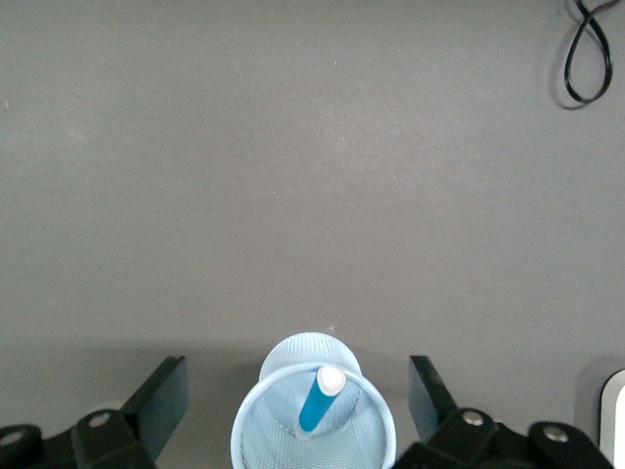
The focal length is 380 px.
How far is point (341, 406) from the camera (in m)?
0.286
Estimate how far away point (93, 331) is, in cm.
29.2
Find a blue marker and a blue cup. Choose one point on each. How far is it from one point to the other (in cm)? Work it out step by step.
Blue marker: pixel (320, 400), depth ≈ 19.9 cm
Blue cup: pixel (262, 442), depth ≈ 23.0 cm
Difference in the image plane ≈ 5.3 cm
Depth difference = 23.0 - 19.9 = 3.1 cm
Straight-line distance = √(difference in the image plane² + depth difference²) = √(5.3² + 3.1²) = 6.1 cm
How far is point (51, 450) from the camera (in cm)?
10.0
